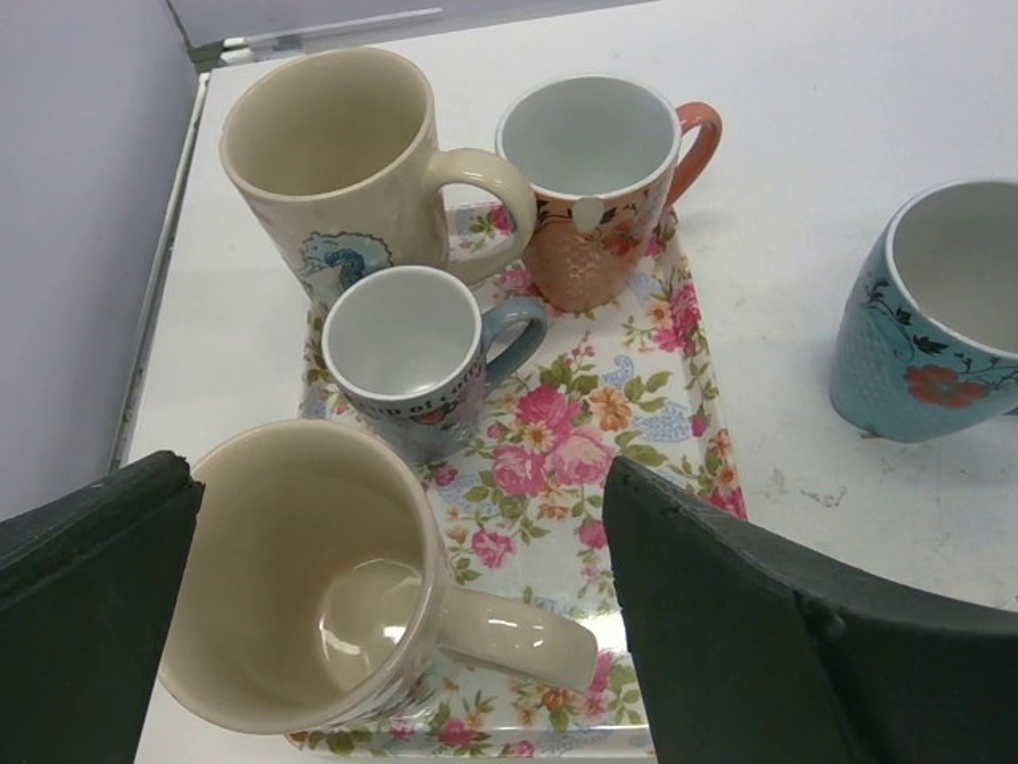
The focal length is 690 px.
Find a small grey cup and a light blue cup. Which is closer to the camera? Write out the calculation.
Small grey cup: at (414, 343), depth ≈ 32.6 cm
Light blue cup: at (971, 311), depth ≈ 29.4 cm
Depths: 29.4 < 32.6
Closer to the camera: light blue cup
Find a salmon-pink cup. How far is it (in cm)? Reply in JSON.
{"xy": [589, 159], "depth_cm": 34.5}
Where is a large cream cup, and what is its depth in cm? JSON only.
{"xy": [303, 581], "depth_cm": 30.2}
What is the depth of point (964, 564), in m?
0.29
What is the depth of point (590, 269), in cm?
33.4
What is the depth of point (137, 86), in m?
0.51
